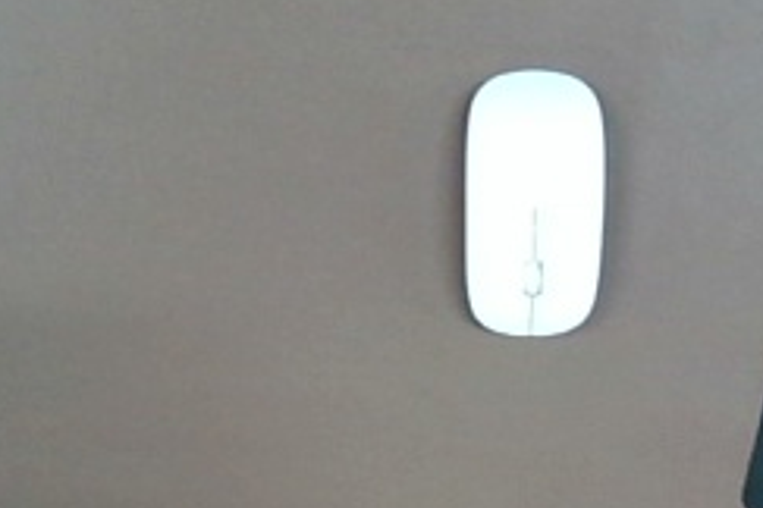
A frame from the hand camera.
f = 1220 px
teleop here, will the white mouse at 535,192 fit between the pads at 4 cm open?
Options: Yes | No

No

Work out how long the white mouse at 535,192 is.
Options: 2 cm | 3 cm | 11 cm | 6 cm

11 cm

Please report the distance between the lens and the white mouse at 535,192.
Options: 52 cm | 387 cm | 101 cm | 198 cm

52 cm

